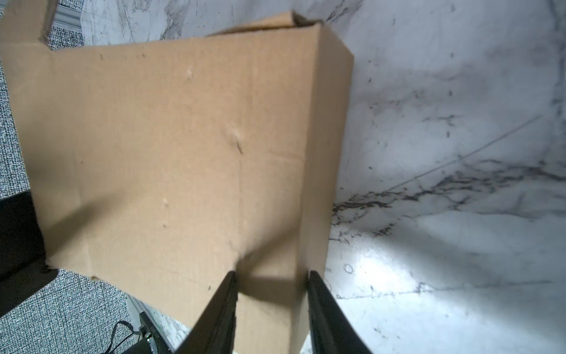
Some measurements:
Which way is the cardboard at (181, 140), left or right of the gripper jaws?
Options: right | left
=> left
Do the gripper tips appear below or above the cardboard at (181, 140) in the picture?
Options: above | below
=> below
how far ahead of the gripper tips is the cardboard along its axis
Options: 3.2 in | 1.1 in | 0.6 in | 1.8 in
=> 1.1 in
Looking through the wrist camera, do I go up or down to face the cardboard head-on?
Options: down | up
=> up
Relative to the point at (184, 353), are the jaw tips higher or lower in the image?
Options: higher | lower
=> higher
